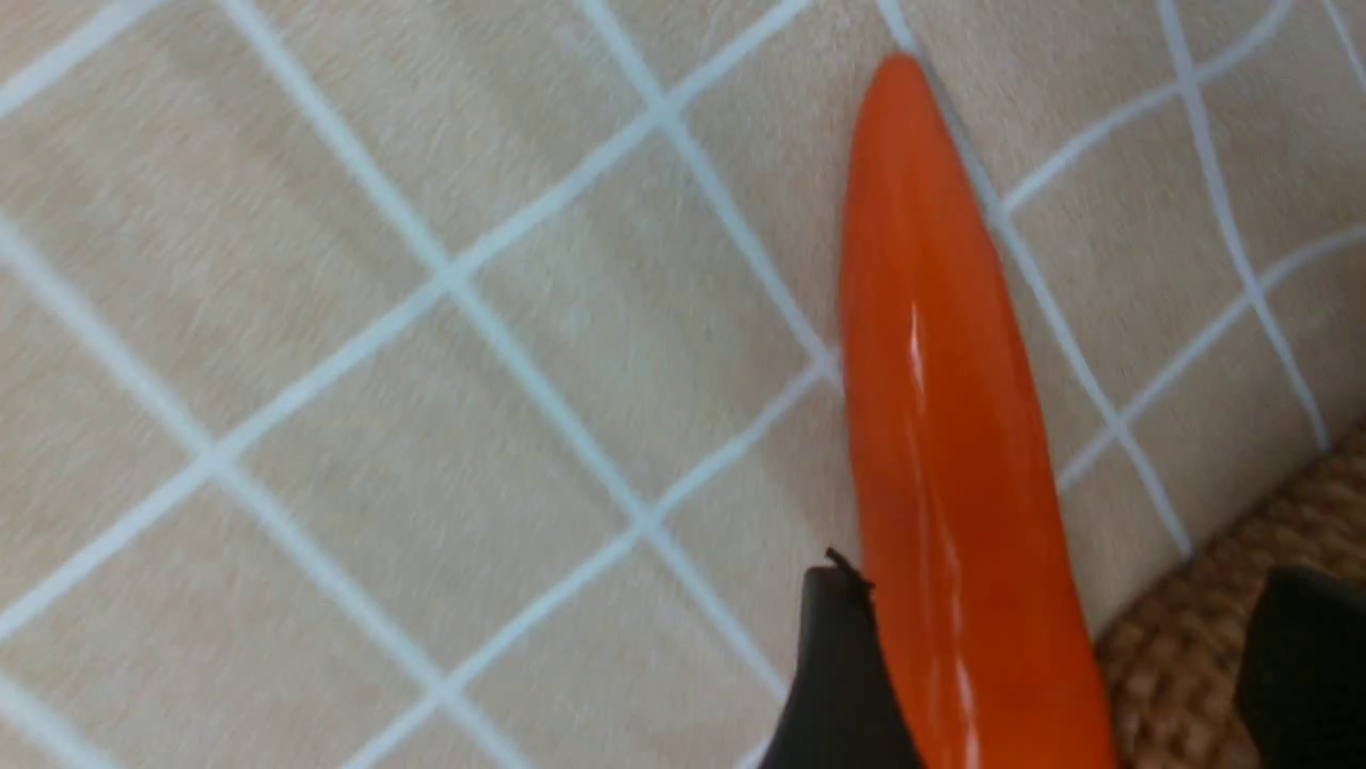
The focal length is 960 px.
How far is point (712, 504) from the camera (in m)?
0.16
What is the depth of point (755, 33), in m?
0.15
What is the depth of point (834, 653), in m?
0.09
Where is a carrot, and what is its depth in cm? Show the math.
Position in the image: (928, 375)
Edges: (849, 446), (1039, 403)
Span in the image = sqrt((1039 - 849)^2 + (446 - 403)^2) = 195 px
Physical span ≈ 3.2 cm
Distance from the camera = focal length * physical span / span in the image = 960 * 3.2 / 195 = 15.8 cm
